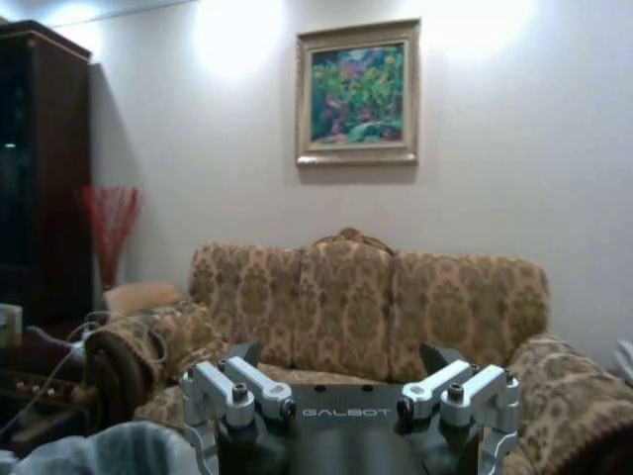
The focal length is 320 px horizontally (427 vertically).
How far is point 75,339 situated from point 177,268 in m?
0.728

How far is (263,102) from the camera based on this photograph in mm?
2290

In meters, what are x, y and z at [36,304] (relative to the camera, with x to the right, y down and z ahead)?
(-2.084, 0.328, 2.348)

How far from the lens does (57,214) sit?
2.445m

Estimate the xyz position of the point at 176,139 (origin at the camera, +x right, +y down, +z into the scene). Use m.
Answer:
(-1.110, -0.618, 2.492)

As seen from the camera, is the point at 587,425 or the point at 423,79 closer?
the point at 587,425

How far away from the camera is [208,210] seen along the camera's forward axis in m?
2.429

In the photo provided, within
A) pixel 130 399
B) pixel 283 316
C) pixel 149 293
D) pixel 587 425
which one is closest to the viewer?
pixel 587 425

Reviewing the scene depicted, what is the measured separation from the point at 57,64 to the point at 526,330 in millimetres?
3390

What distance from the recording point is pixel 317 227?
7.223ft

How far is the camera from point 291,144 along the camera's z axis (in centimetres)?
224.3

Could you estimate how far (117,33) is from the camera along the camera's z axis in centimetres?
261.5

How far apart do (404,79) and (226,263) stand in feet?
4.648

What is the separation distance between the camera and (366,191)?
2.111m

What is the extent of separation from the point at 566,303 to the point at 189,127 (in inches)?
104.59

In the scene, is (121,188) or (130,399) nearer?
(130,399)

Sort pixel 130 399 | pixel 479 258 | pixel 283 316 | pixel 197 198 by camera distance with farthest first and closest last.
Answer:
pixel 197 198, pixel 283 316, pixel 479 258, pixel 130 399

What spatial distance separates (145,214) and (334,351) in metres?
1.798

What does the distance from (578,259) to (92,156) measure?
3562 millimetres

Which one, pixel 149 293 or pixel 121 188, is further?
pixel 121 188

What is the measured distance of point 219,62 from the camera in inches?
93.45

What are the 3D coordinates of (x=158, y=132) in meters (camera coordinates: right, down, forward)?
(-1.270, -0.670, 2.533)

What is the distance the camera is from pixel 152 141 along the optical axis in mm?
2552
